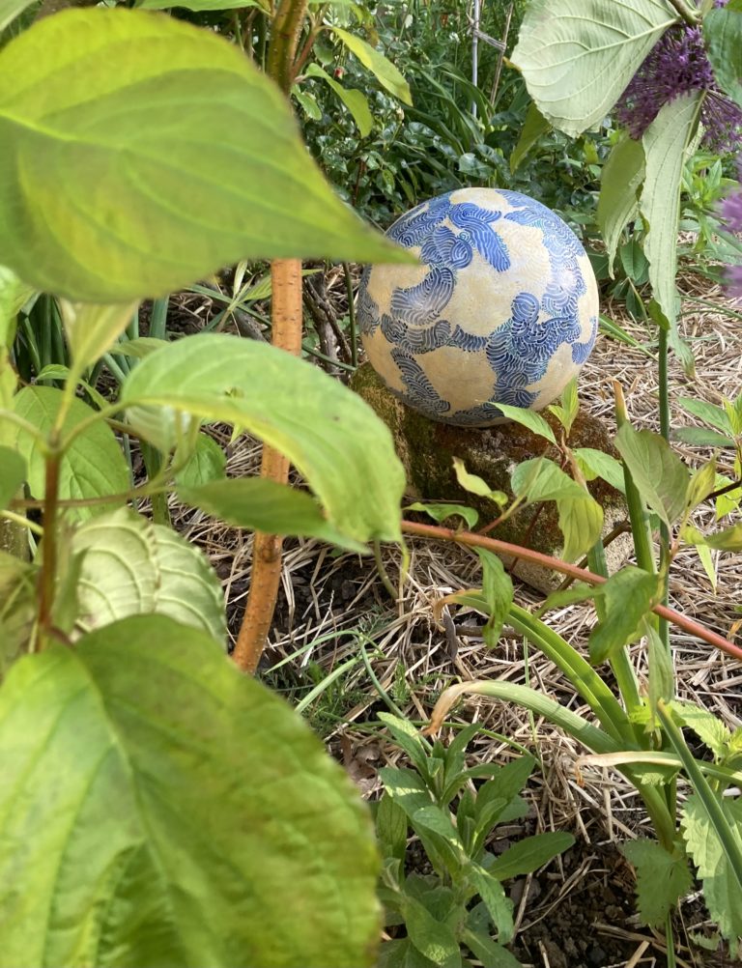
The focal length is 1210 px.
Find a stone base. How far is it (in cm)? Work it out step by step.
Pixel: (497, 471)
Opposite edges: (350, 384), (631, 547)
Span in pixels = √((631 - 350)² + (547 - 384)²) = 325 px
True span ≈ 32.7 cm
Depth = focal length · true span / span in pixels = 1210 · 32.7 / 325 = 121.7 cm
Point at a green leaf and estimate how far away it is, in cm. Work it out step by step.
Pixel: (279, 422)
Opposite edges: (151, 355), (403, 490)
Span in pixels = √((403 - 151)² + (490 - 355)²) = 286 px
True span ≈ 11.1 cm
Depth = focal length · true span / span in pixels = 1210 · 11.1 / 286 = 47.0 cm
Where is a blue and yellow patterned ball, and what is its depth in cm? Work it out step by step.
Pixel: (479, 307)
Opposite edges: (390, 388), (569, 229)
Span in pixels = √((569 - 390)² + (388 - 229)²) = 239 px
True span ≈ 22.7 cm
Depth = focal length · true span / span in pixels = 1210 · 22.7 / 239 = 114.9 cm
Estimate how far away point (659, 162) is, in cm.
68.4
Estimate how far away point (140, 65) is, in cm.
44.3
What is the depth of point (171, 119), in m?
0.43
